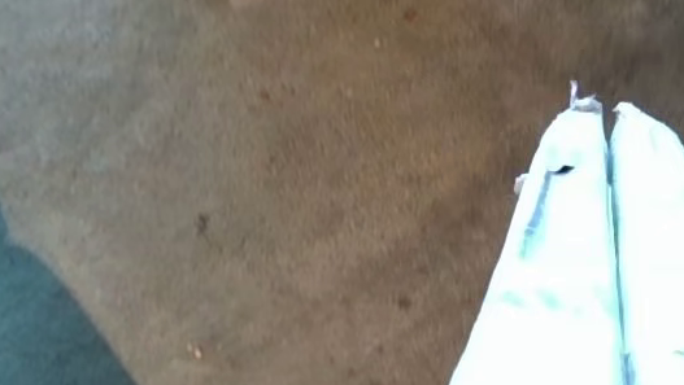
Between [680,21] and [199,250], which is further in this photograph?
[199,250]

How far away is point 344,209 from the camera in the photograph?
2.116 ft

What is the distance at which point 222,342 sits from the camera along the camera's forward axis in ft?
2.19

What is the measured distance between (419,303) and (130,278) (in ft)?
0.72

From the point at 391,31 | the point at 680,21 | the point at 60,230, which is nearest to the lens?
the point at 680,21

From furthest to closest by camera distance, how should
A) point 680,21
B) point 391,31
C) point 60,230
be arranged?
point 60,230, point 391,31, point 680,21

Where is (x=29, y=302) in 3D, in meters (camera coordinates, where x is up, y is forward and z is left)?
(-0.083, 0.704, 0.231)

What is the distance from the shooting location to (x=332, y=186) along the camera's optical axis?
0.65 meters

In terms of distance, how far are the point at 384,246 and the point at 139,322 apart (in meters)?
0.20

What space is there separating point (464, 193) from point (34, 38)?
350 mm

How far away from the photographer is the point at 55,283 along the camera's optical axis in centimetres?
69.9

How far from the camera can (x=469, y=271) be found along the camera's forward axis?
24.53 inches

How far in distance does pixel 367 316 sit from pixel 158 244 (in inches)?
6.62

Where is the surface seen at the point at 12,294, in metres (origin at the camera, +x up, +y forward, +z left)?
(-0.078, 0.707, 0.244)

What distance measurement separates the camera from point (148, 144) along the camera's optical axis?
0.68m

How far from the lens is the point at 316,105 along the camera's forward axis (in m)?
0.65

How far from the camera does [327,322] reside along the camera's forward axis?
64.8 centimetres

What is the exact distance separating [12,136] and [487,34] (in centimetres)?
37.1

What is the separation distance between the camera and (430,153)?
0.63 metres

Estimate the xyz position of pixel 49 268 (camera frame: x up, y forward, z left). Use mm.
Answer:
(-58, 700, 215)

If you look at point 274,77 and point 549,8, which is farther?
point 274,77

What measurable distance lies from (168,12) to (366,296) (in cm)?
26.3
